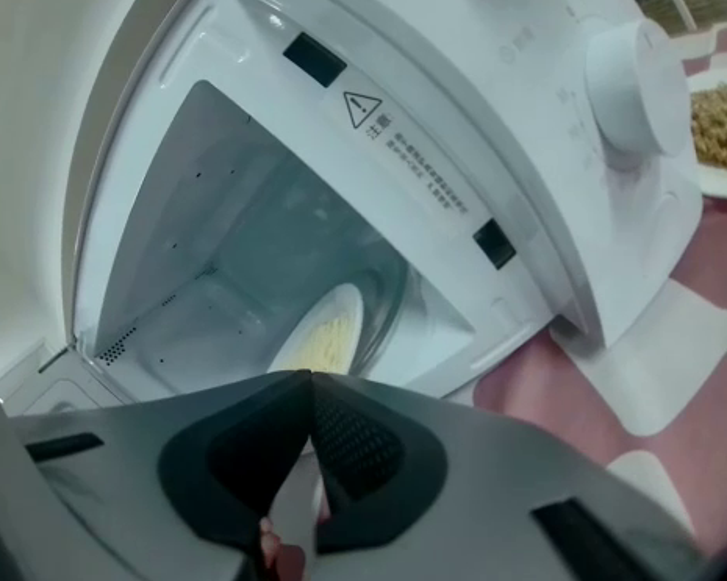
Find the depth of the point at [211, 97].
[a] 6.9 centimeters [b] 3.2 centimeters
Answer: [a]
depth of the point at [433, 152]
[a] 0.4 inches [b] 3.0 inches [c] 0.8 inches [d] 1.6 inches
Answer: [b]
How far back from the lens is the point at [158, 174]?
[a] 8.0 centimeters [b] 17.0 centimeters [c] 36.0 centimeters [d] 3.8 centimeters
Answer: [a]
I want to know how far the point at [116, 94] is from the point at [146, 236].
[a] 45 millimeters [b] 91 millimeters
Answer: [b]
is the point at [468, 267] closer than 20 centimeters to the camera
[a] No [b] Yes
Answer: [b]
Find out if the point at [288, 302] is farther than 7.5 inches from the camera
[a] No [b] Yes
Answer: [b]
